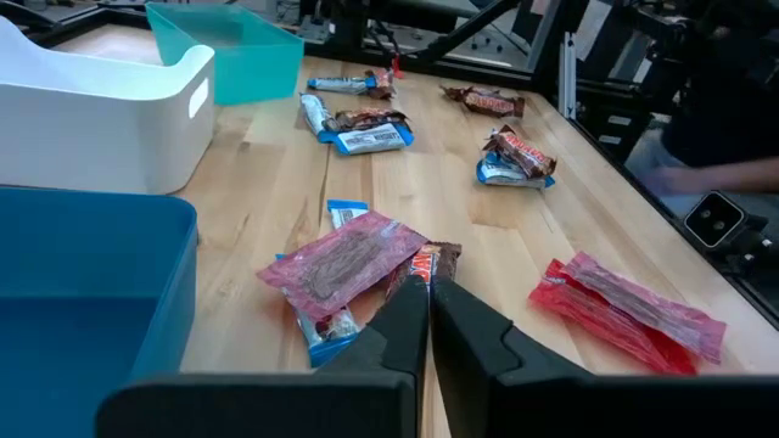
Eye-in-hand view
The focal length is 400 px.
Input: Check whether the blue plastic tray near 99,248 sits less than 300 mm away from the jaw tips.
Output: Yes.
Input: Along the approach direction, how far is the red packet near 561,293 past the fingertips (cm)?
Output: 15.8 cm.
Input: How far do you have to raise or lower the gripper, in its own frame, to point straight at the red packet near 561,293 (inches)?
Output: 3.6 in down.
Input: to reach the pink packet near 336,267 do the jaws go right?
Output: No.
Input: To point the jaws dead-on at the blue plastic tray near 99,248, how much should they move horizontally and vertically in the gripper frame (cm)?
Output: 16.7 cm to the left; 2.9 cm down.
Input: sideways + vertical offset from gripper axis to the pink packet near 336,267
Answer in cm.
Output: 4.7 cm to the left; 6.0 cm down.
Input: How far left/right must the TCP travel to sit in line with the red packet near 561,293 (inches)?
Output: 4.5 in to the right.
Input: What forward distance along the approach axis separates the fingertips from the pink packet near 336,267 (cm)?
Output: 13.7 cm.
